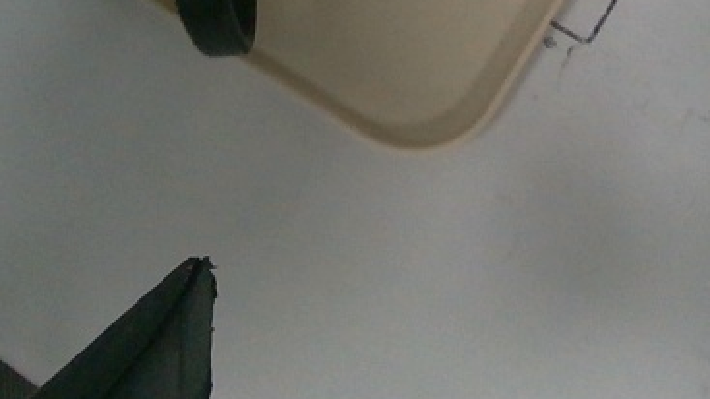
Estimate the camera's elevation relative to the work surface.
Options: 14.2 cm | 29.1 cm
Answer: 29.1 cm
